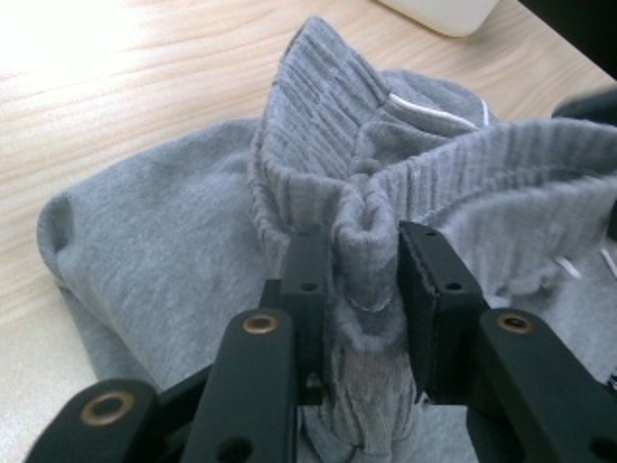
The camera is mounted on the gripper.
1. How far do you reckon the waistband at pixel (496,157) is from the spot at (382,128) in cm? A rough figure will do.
They're about 5 centimetres apart.
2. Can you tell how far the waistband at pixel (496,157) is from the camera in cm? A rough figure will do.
Its depth is about 13 centimetres.
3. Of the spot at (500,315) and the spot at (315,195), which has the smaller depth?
Closer: the spot at (500,315)
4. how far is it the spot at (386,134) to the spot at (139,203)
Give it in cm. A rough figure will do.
approx 10 centimetres
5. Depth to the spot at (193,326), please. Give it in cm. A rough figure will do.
Roughly 13 centimetres.
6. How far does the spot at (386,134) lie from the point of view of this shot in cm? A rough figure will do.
16 centimetres or so.
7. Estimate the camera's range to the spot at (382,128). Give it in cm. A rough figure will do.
It's roughly 16 centimetres from the lens.
